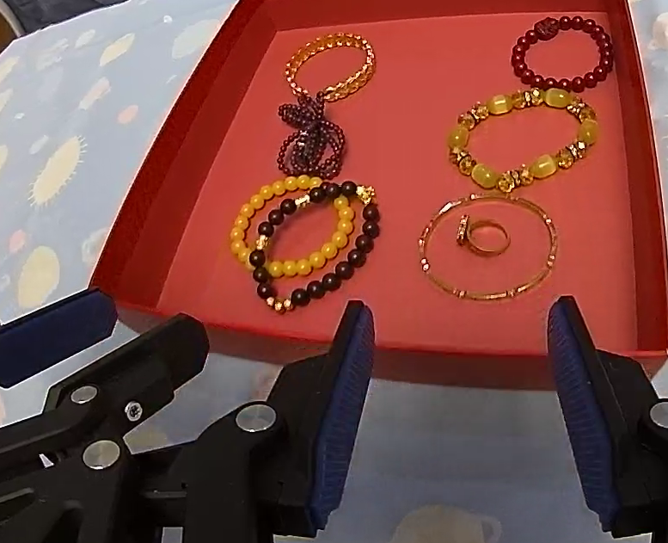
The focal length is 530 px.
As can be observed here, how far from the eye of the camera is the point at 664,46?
0.772 feet

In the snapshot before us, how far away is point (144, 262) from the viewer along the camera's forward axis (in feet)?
0.876

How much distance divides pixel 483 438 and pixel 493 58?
210 millimetres

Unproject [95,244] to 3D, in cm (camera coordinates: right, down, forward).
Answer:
(-15.6, -1.1, 32.2)

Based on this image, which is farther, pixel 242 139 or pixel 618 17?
pixel 242 139

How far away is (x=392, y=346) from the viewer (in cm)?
17.3

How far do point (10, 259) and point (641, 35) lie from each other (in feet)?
1.499

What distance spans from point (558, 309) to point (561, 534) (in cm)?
11.2

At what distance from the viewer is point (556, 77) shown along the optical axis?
0.851 ft

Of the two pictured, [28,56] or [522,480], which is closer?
[522,480]

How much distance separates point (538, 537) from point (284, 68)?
307mm

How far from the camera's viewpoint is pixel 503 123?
25.8cm

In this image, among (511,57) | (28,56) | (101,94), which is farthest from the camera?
(28,56)

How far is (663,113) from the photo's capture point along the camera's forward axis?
0.730ft

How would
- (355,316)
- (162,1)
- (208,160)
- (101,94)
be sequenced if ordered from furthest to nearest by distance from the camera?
(162,1)
(101,94)
(208,160)
(355,316)

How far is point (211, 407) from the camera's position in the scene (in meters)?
0.242

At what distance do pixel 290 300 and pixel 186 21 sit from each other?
309mm

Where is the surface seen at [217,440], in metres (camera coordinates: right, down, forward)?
(-0.019, 0.027, 0.082)

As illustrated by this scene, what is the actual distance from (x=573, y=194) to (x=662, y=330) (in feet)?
0.311

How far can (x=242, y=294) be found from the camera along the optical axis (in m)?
0.264

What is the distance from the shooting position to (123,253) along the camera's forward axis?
25.2 centimetres

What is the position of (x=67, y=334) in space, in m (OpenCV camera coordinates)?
(-0.093, 0.024, 0.167)
